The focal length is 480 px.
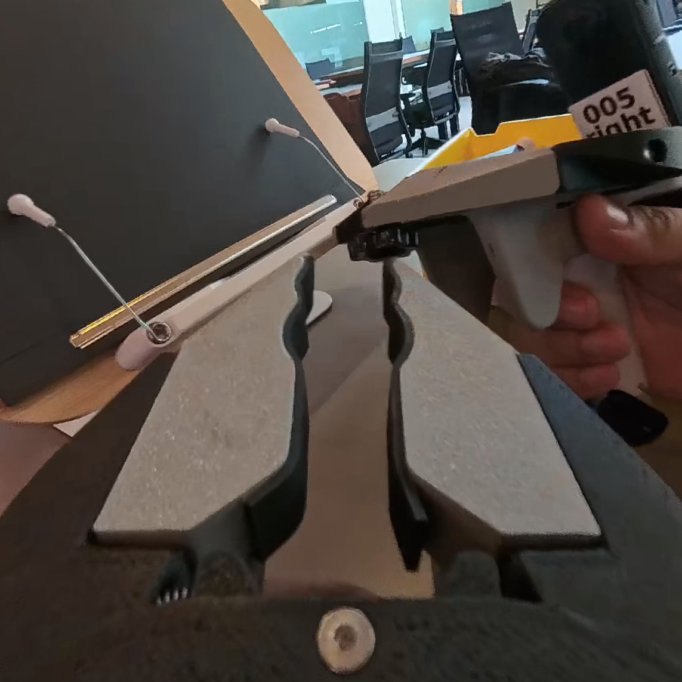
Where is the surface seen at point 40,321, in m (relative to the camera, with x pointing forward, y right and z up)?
(0.223, -0.137, 0.011)

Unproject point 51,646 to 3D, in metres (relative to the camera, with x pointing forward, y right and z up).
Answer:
(0.056, -0.032, -0.033)

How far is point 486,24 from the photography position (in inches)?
79.44

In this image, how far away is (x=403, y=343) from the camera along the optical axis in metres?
0.098

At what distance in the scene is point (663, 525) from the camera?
0.217 ft

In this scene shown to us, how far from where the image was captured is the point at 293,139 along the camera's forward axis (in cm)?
36.5

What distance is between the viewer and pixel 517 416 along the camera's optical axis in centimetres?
8.1

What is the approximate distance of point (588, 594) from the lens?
0.060 meters

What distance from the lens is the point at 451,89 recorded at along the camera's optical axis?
371.1 cm

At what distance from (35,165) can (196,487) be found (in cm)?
24.3

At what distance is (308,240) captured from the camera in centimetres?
31.4

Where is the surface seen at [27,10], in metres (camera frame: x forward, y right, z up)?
(0.265, -0.180, 0.193)

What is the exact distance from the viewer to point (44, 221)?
22.3cm
